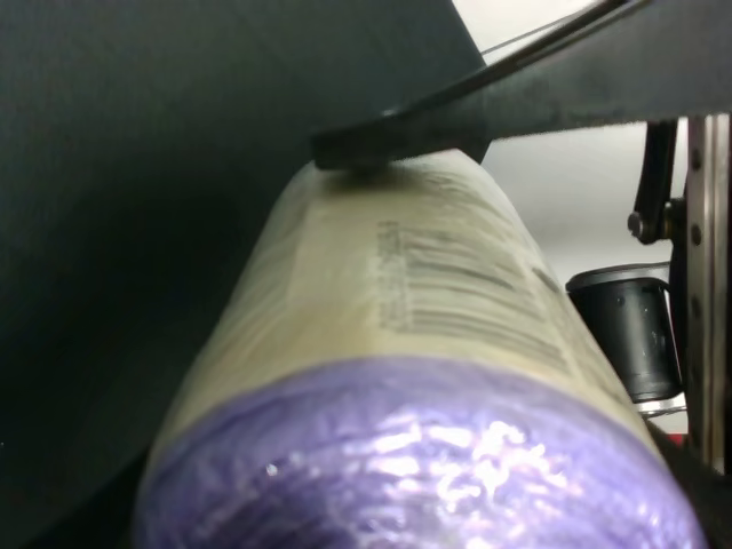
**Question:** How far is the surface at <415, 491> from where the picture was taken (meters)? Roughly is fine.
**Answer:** 0.06 meters

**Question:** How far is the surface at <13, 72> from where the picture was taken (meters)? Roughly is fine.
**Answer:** 0.28 meters

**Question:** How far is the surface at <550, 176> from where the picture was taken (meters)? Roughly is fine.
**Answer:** 0.51 meters

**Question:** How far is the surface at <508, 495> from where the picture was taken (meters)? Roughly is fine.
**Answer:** 0.07 meters

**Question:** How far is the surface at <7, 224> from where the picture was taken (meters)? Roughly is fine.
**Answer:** 0.28 meters

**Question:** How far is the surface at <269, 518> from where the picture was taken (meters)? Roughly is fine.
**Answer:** 0.07 meters

